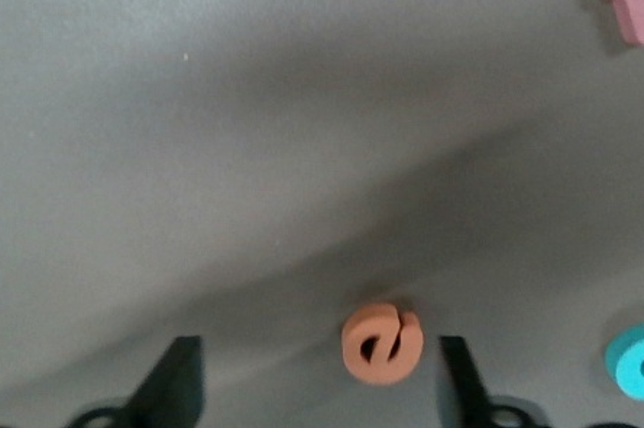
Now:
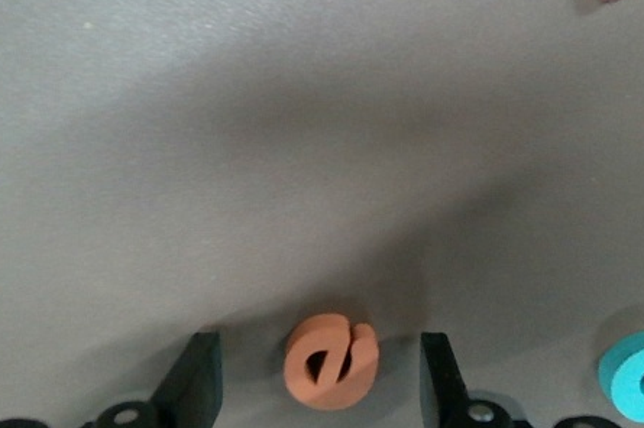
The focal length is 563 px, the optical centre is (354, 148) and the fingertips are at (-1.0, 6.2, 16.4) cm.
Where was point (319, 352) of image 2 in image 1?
[373, 336]
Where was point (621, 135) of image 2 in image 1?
[637, 158]
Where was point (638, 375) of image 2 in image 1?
[640, 360]
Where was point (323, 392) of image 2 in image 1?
[375, 369]
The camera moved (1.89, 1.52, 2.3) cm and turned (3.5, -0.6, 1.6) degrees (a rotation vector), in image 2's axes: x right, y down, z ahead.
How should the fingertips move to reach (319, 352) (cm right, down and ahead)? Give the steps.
Match in image 1: (373, 336)
Lens distortion: small
With the camera's turn undone = (373, 336) rotated by (-3.5, 0.6, -1.6) degrees = (385, 374)
Shift in x = 385 - 319 = 66 px
Pixels from centre = 385 - 354 = 31 px
Depth = (focal length · move right - pixels from centre · move ahead) / shift = (563 · 1.89 - 31 · 2.3) / 66 = (1064.07 - 71.3) / 66 = 992.77 / 66 = 15.0 cm
Right of the camera = (x - centre x) · depth / focal length = (319 - 354) · 15.0 / 563 = -0.9 cm
Down from the camera = (y - centre y) · depth / focal length = (352 - 148) · 15.0 / 563 = 5.4 cm
From the fingertips = (right, down, depth) - fingertips = (-0.9, 5.4, 15.0) - (-1.0, 6.2, 16.4) = (0.1, -0.8, -1.4) cm
Between the fingers? yes
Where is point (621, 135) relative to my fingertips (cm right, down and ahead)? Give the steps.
Match in image 1: (637, 158)
Lens distortion: small
With the camera's turn undone = (637, 158) rotated by (-3.5, 0.6, -1.6) degrees = (646, 185)
Shift in y = 185 - 135 = 50 px
Pixels from centre = 185 - 148 = 37 px
Depth = (focal length · move down - pixels from centre · move ahead) / shift = (563 · 1.52 - 37 · 2.3) / 50 = (855.76 - 85.1) / 50 = 770.66 / 50 = 15.4 cm
Right of the camera = (x - centre x) · depth / focal length = (621 - 354) · 15.4 / 563 = 7.3 cm
Down from the camera = (y - centre y) · depth / focal length = (135 - 148) · 15.4 / 563 = -0.4 cm
From the fingertips = (right, down, depth) - fingertips = (7.3, -0.4, 15.4) - (-1.0, 6.2, 16.4) = (8.3, -6.6, -1.0) cm
Between the fingers? no
